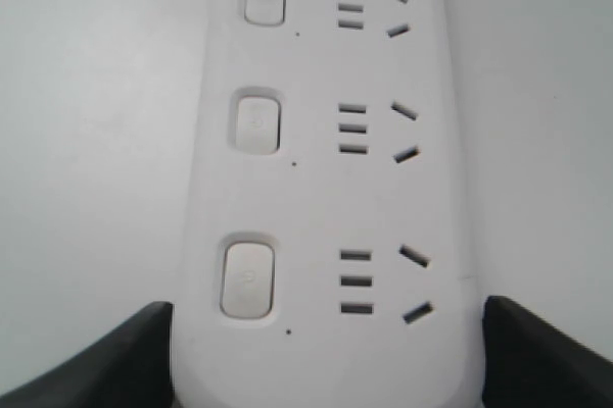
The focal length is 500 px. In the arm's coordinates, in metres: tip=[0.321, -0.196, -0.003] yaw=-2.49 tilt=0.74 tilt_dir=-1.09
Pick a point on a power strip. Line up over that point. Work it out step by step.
Power strip: pixel (325, 204)
Spot straight below the gripper: (330, 355)
Error right in the image: about -0.004 m
Error up in the image: about 0.033 m
Image right, in the arm's axes = (cos(yaw), sin(yaw)) = (cos(-2.49), sin(-2.49)) = (-0.795, -0.606)
Image up, in the arm's axes = (-sin(yaw), cos(yaw)) = (0.606, -0.795)
Move = error right * image right + error up * image up = -0.004 * (-0.795, -0.606) + 0.033 * (0.606, -0.795) = (0.023, -0.024) m
Goal = tip + move = (0.321, -0.196) + (0.023, -0.024) = (0.344, -0.220) m
Distance to move = sqrt(0.023^2 + (-0.024)^2) = 0.033 m
Lined up to begin with (within 0.02 m)? 0.033 >= 0.02, so no
